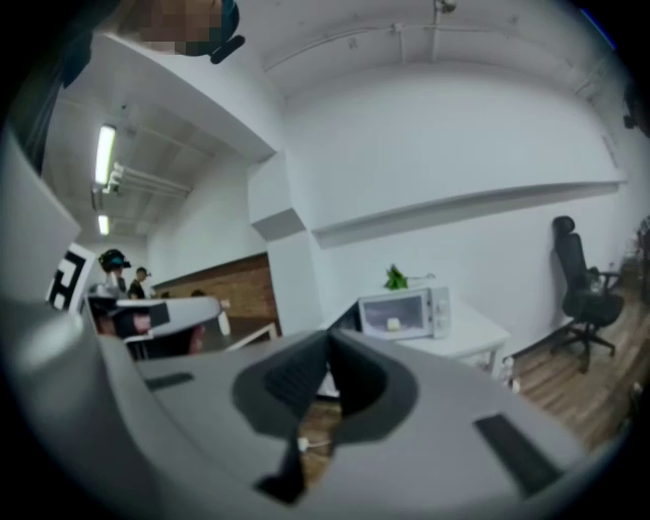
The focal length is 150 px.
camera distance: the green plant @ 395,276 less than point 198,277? Yes.
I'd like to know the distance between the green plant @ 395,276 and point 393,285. About 4.6 cm, straight-line.
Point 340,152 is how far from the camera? Roughly 104.7 cm.
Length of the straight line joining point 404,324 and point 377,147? Looks like 116.4 cm.
